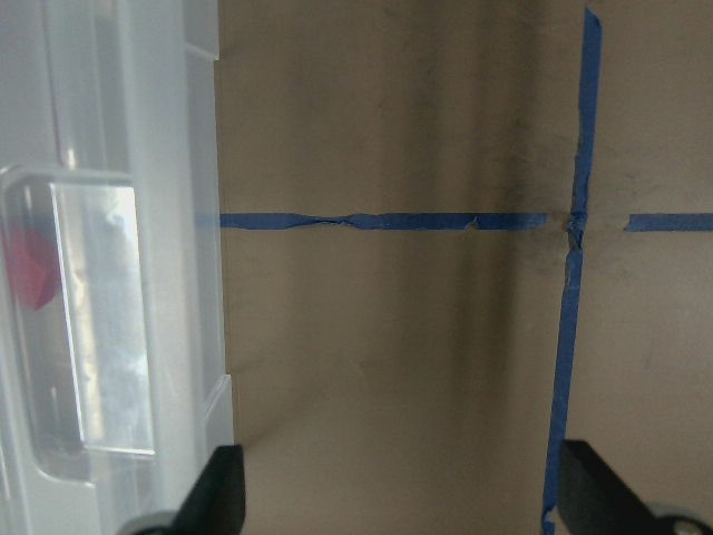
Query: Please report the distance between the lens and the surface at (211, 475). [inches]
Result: Looks like 4.9in.
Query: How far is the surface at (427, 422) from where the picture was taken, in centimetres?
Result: The camera is 33.7cm from the surface at (427, 422).
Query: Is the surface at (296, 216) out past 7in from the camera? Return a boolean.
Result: true
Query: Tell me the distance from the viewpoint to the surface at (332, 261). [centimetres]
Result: It's roughly 31.6cm from the lens.
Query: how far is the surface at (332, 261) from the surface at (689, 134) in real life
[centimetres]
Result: I get 21.4cm.
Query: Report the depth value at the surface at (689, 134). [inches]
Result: 11.2in, roughly.
